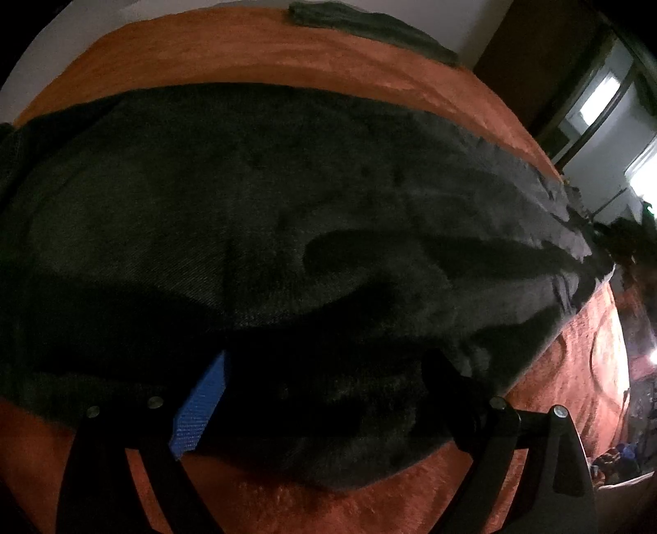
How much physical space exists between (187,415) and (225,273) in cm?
6.5

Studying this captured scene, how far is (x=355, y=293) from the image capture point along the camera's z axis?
12.3 cm

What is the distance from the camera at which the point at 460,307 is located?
0.437 feet

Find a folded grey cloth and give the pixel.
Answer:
[369, 29]

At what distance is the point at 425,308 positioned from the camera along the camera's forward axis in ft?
0.419

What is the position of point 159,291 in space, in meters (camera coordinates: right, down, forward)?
(-0.075, 0.006, 0.097)

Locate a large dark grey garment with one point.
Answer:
(287, 197)

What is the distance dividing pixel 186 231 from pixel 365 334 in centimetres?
10.1

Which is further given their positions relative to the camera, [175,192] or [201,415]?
[175,192]

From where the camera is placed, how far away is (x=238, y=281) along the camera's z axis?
0.109 meters

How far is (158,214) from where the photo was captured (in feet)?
0.362

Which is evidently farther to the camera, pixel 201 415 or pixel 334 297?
pixel 334 297

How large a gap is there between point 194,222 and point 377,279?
3.84 inches

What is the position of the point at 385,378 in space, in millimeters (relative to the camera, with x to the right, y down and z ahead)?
(28, 47, 111)

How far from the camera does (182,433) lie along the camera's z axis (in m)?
0.057

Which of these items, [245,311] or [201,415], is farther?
[245,311]

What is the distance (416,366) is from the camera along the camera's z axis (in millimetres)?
116

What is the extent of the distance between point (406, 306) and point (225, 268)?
91 millimetres

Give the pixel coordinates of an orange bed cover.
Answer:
[255, 54]

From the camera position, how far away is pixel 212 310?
10.2 cm
